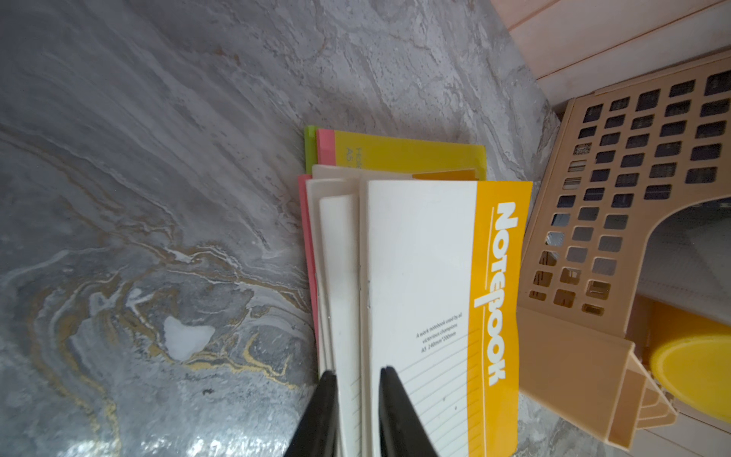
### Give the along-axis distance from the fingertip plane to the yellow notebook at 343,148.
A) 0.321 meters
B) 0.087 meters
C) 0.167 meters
B

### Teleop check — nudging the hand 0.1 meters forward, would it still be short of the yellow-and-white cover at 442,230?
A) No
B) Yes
A

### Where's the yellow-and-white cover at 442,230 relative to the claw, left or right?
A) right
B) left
A

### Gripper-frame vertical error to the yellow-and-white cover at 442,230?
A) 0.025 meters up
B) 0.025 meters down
A

